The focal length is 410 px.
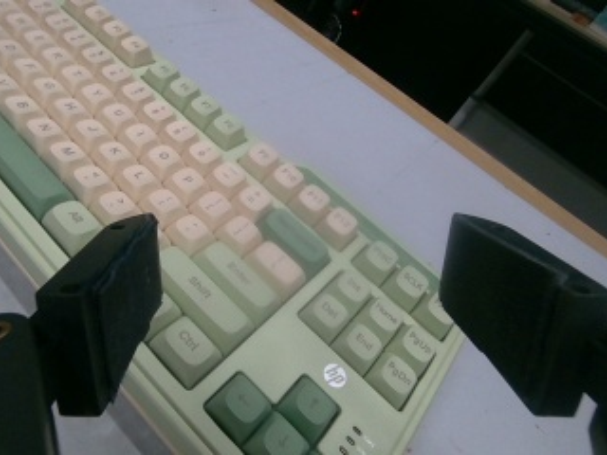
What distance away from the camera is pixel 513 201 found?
399mm

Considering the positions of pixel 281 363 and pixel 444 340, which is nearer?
pixel 281 363

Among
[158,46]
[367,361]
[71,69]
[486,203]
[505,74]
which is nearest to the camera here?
[367,361]

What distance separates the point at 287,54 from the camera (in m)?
0.42

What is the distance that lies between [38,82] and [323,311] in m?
0.19

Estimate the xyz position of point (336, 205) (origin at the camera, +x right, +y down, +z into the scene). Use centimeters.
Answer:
(1.9, -1.3, 24.1)

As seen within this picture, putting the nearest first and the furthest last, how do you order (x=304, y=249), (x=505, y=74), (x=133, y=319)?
(x=133, y=319) < (x=304, y=249) < (x=505, y=74)

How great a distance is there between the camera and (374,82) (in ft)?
1.66

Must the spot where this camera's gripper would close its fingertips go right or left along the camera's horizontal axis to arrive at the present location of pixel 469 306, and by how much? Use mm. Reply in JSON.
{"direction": "right", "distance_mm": 37}

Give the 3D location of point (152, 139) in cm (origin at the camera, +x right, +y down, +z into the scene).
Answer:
(-7.8, -4.6, 20.8)

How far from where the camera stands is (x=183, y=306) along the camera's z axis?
162 mm

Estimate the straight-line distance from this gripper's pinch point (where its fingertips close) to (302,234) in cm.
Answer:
9.0

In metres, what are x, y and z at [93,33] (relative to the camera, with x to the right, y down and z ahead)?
(-0.135, -0.125, 0.253)

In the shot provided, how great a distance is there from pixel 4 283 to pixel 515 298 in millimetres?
183

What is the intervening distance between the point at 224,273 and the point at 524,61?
1583 mm

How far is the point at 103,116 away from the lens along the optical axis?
0.21m

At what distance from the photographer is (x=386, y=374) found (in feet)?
0.57

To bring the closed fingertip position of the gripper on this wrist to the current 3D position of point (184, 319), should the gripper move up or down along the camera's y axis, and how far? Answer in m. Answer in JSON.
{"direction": "down", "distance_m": 0.029}

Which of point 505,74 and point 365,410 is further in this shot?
point 505,74

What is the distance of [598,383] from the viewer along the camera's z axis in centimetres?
7.1

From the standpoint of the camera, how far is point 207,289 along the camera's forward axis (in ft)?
0.55

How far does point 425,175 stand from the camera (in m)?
0.37

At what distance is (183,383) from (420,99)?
1740mm

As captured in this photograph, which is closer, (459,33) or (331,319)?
(331,319)

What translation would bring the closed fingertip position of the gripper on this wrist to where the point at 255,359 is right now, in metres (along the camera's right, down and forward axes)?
(-0.018, 0.046, 0.050)

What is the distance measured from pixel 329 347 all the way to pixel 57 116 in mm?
173

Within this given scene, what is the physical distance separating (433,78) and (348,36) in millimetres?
451
